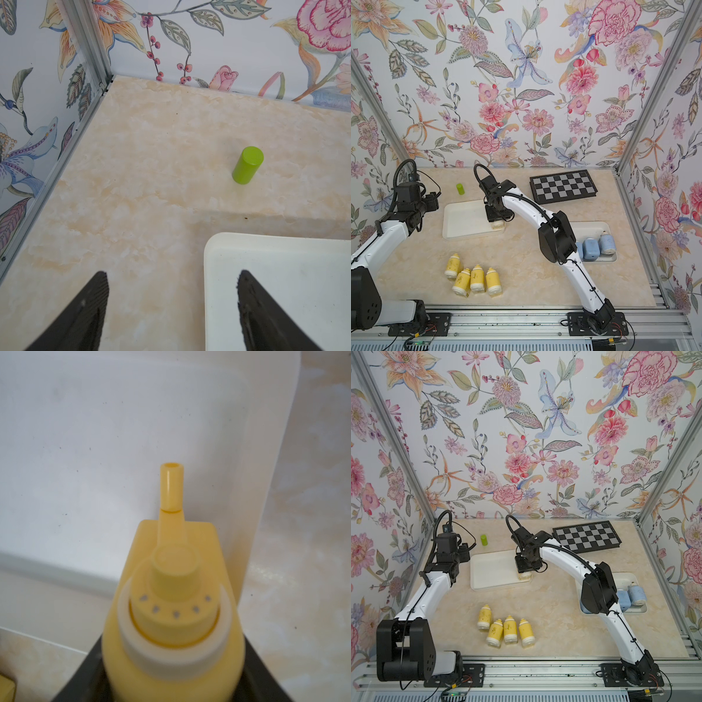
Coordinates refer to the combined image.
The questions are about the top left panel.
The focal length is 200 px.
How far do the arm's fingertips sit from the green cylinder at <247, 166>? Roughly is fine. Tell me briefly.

Distance from the claw tips to the green cylinder at <247, 166> is estimated at 209 millimetres.

